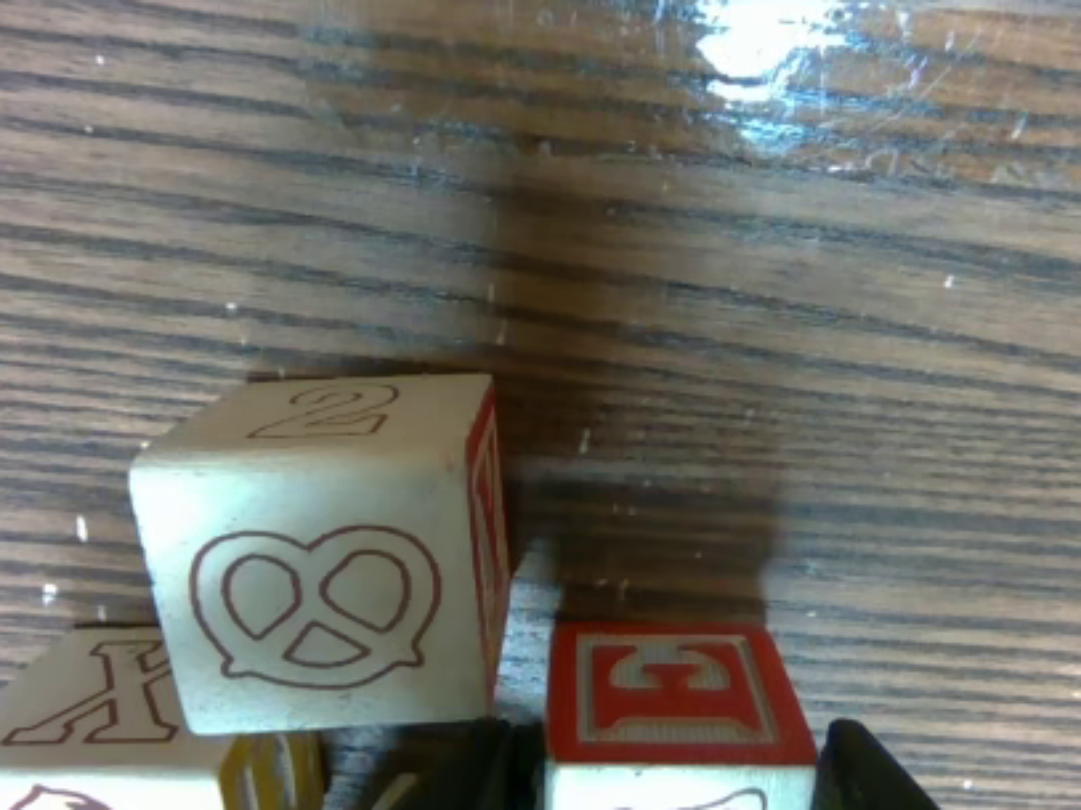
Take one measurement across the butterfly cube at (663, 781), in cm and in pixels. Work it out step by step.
Real size ≈ 2.7 cm
Edges: (546, 775), (811, 789)
Size in pixels = √((811 − 546)² + (789 − 775)²) = 265 px
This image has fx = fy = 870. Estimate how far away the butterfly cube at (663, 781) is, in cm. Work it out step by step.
Depth = focal length × real size ÷ size in pixels = 870 × 2.7 ÷ 265 = 8.9 cm
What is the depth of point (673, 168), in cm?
9.9
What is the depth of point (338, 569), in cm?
8.0
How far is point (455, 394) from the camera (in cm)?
9.4
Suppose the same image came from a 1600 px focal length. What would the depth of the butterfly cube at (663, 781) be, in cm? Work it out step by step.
Depth = focal length × real size ÷ size in pixels = 1600 × 2.7 ÷ 265 = 16.3 cm
